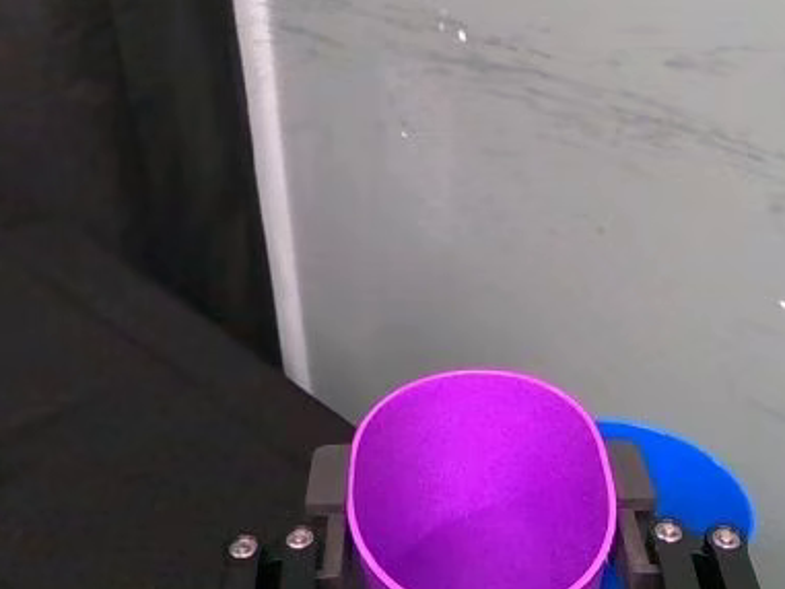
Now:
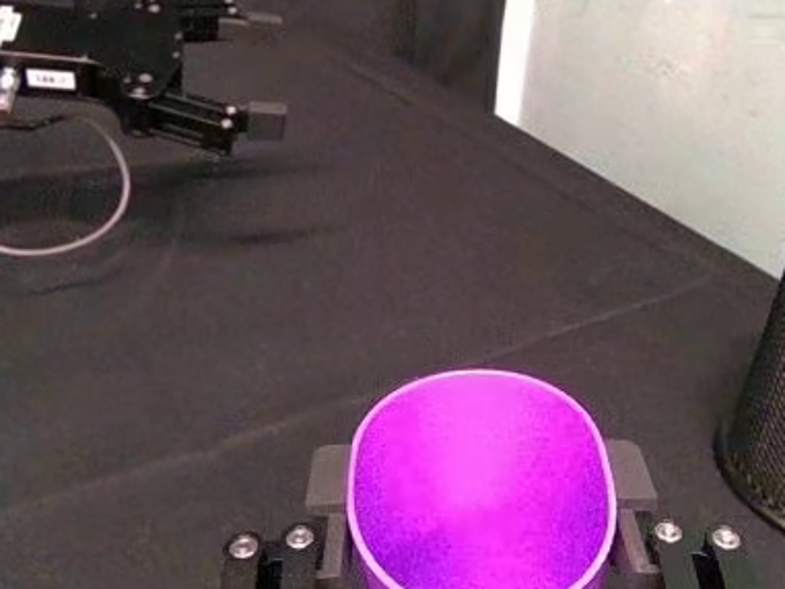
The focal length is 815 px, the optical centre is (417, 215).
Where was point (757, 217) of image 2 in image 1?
[532, 351]
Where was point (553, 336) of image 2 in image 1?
out of view
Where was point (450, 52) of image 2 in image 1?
[199, 207]
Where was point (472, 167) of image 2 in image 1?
[179, 435]
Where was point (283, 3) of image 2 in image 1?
out of view
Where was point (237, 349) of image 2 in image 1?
out of view
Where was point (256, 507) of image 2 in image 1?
out of view
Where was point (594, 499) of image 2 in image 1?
on the gripper
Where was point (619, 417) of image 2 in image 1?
out of view
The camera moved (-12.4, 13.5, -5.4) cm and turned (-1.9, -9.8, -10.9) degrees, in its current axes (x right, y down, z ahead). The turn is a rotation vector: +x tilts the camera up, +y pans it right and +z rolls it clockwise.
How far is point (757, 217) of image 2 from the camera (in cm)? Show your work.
Same point in image 1: (532, 351)
Lens distortion: small
Without the rotation = (532, 351) rotated by (1.9, 9.8, 10.9) degrees = (651, 361)
Shift in y = 361 - 217 = 144 px
Pixels from centre = 361 - 215 = 146 px
Depth = (focal length × move down - pixels from centre × move ahead) / shift = (815 × 13.5 - 146 × (-5.4)) / 144 = (11002.5 - (-788.4)) / 144 = 11790.9 / 144 = 81.9 cm
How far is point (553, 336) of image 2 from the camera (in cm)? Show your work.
Same point in image 1: out of view, so can't triangulate
Depth by eye ≈ 41.1 cm
